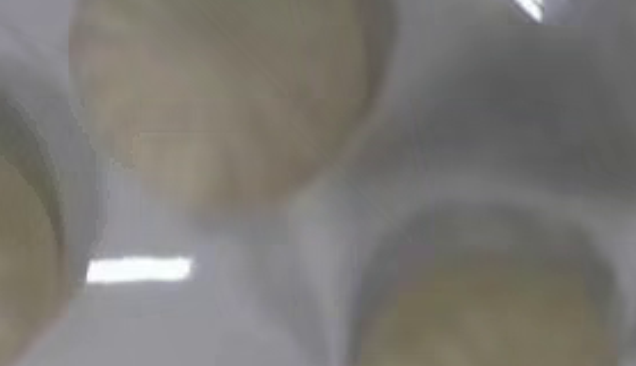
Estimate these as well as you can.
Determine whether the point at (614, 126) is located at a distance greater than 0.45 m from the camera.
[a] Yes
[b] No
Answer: [b] No
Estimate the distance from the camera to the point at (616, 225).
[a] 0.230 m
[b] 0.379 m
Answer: [a] 0.230 m
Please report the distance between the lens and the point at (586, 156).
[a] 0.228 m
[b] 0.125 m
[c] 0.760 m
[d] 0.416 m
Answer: [a] 0.228 m
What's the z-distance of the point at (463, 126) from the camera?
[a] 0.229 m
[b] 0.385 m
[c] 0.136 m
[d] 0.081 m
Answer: [a] 0.229 m
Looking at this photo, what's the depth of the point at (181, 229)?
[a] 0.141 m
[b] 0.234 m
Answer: [b] 0.234 m
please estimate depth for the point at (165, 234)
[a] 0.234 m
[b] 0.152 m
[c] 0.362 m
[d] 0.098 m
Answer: [a] 0.234 m
